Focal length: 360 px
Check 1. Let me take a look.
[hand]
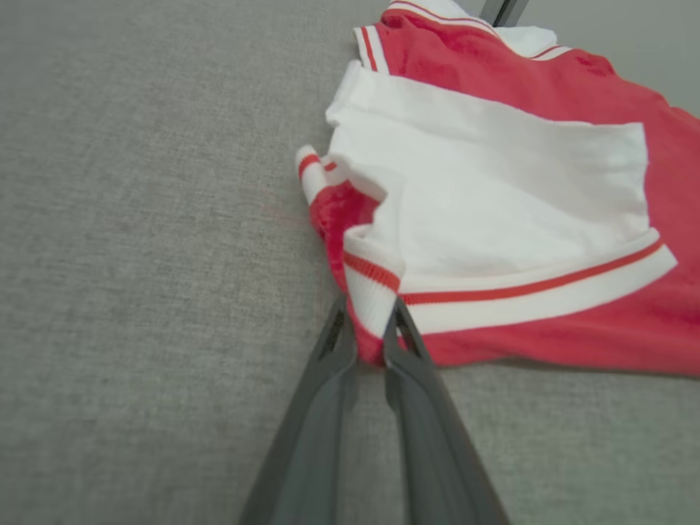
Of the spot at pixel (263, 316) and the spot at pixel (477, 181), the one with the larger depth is the spot at pixel (477, 181).
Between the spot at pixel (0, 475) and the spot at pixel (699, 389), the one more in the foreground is the spot at pixel (0, 475).
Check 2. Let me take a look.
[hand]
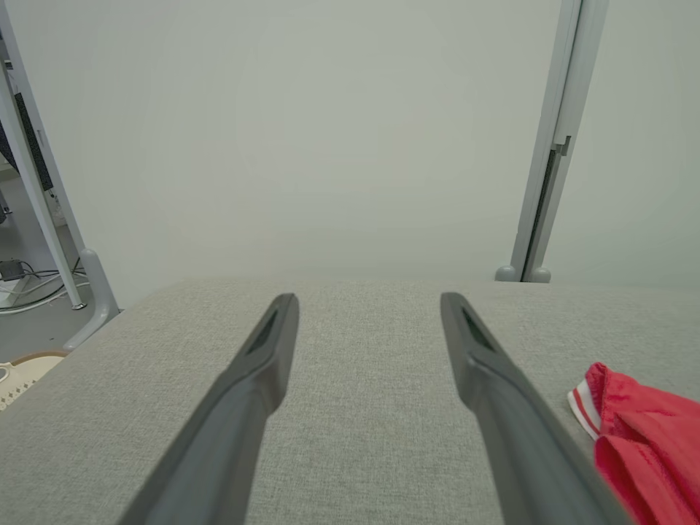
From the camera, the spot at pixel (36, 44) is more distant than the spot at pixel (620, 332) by 38.0 centimeters.
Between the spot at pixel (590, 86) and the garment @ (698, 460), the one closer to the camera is the garment @ (698, 460).
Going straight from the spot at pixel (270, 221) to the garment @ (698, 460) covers 74.8 centimeters.
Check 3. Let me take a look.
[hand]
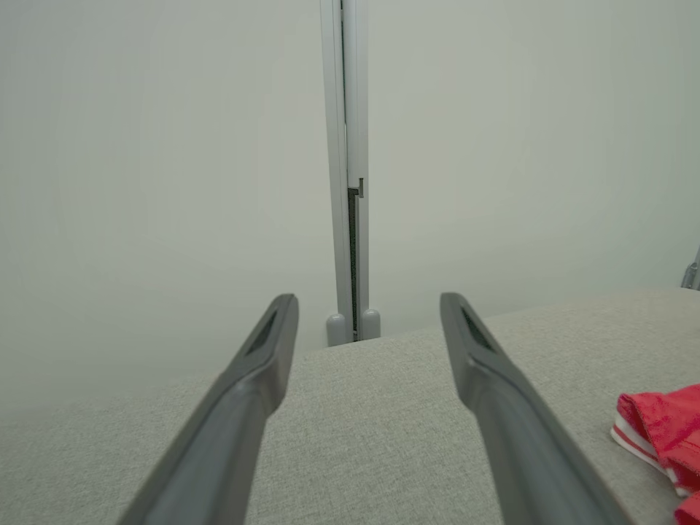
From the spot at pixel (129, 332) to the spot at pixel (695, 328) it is 84.5 centimeters.
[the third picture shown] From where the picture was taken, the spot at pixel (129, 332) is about 63.9 centimeters away.
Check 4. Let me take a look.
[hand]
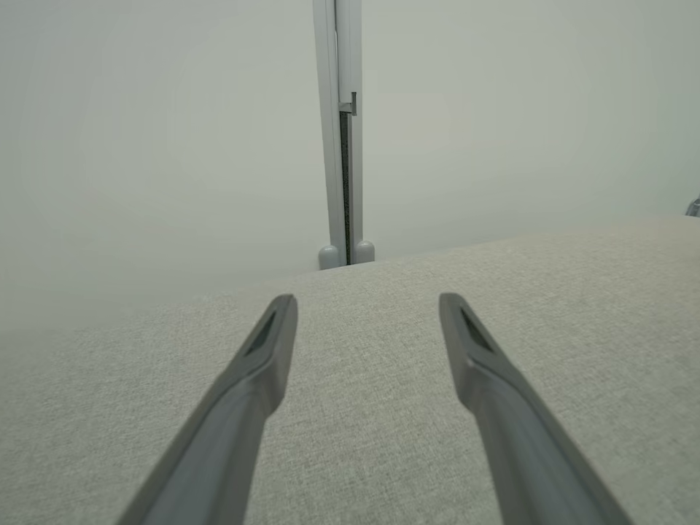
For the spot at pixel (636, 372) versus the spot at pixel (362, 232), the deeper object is the spot at pixel (362, 232).
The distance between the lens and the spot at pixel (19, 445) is 19.8 centimeters.
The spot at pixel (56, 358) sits 27.0 centimeters from the camera.
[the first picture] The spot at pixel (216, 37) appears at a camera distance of 19.3 centimeters.
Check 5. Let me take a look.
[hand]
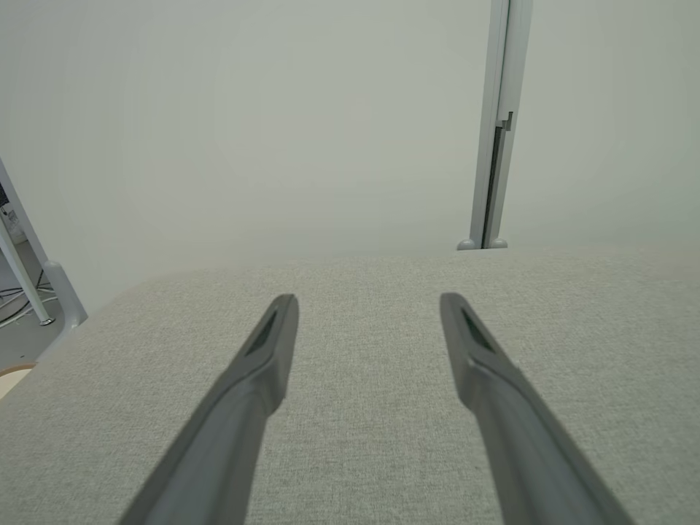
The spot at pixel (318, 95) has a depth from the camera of 69.1 centimeters.
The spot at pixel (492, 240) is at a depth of 80.5 centimeters.
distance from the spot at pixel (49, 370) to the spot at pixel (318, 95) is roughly 58.8 centimeters
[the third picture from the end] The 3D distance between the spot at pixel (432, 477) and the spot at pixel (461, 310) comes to 18.3 centimeters.
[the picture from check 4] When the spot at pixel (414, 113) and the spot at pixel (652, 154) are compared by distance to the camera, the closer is the spot at pixel (414, 113).
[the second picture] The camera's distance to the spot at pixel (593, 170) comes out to 64.0 centimeters.
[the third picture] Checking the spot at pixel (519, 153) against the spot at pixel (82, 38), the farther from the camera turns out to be the spot at pixel (519, 153).
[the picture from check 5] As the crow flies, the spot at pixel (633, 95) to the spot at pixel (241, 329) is 81.6 centimeters.
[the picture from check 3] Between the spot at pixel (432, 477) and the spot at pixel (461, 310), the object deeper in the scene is the spot at pixel (432, 477).
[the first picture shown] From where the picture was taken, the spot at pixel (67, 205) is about 11.9 centimeters away.
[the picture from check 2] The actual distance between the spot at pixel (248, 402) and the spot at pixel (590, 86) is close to 75.4 centimeters.
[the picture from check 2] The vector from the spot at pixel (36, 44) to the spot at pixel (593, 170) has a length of 108.4 centimeters.
